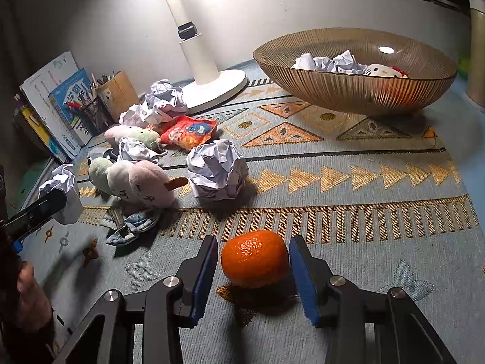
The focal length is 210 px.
Hey, how wide's the glossy round orange? Measure in centimeters. 3.6
Which is more close to camera, the ribbed bowl or the glossy round orange? glossy round orange
